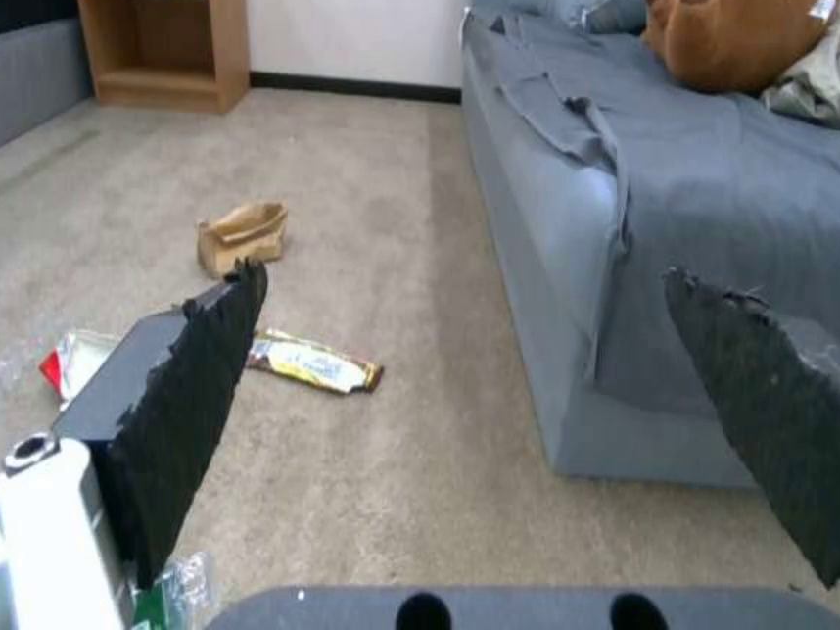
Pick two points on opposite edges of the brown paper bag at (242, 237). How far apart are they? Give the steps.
Physical span: about 16.4 cm
Edge pixels: (198, 252), (285, 224)
Span in the image = sqrt((285 - 198)^2 + (252 - 224)^2) = 91 px
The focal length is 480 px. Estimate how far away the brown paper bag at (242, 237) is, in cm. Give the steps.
Distance from the camera = focal length * physical span / span in the image = 480 * 16.4 / 91 = 86.5 cm
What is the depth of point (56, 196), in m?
1.04
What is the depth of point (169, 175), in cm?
117.5
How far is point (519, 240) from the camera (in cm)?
72.8
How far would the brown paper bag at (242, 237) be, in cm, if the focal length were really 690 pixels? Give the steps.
Distance from the camera = focal length * physical span / span in the image = 690 * 16.4 / 91 = 124.4 cm
